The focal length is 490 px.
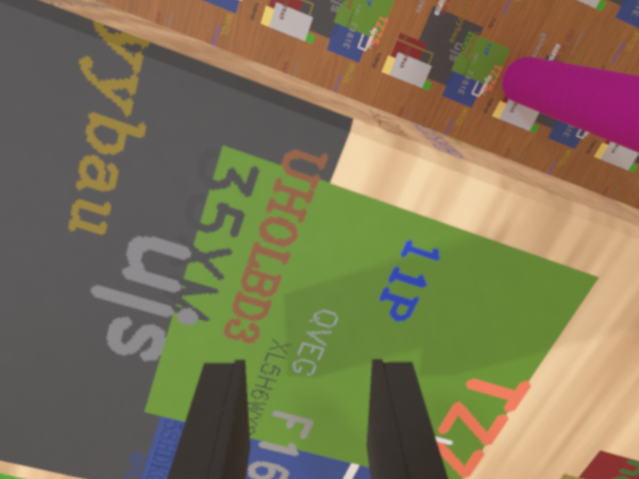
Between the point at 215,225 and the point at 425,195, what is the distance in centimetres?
3.7

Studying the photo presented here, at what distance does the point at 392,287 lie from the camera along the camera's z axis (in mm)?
92

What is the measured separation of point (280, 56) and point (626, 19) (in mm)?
676

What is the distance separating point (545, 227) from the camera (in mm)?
88

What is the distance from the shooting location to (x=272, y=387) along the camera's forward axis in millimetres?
102

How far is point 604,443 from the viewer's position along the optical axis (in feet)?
0.36

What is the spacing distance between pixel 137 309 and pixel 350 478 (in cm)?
6.3

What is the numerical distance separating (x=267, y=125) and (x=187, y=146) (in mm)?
14

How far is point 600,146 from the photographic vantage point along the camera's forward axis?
1030 mm

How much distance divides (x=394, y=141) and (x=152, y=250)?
0.05m

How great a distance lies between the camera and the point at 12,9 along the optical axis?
7.1 centimetres

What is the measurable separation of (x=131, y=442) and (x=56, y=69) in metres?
0.08

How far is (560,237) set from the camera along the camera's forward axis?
8.8cm

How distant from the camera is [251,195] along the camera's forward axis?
0.276 ft

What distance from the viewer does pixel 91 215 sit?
0.09 meters

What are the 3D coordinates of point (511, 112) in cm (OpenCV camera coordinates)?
(39.8, -26.4, 99.7)

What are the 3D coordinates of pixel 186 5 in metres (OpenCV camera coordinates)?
(-0.248, -0.437, 0.907)

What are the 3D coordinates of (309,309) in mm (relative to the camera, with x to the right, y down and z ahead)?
(-2, 14, 94)
